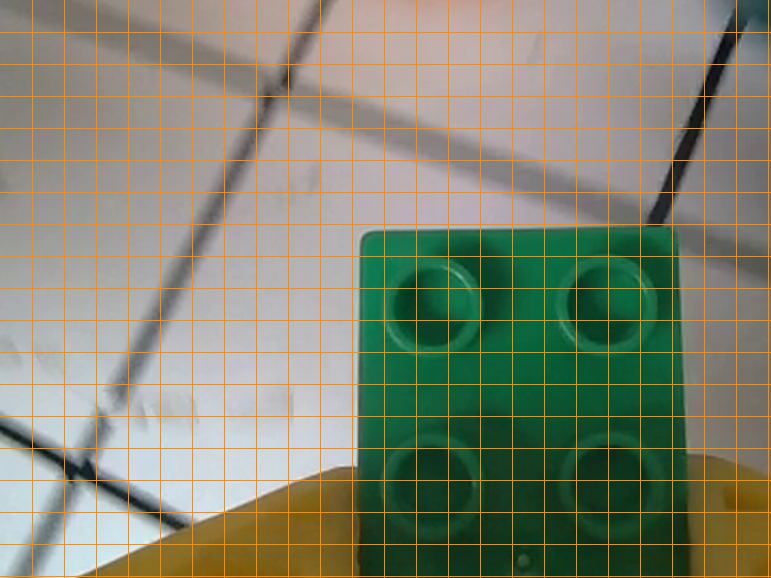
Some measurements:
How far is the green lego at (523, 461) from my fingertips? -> About 2.6 cm
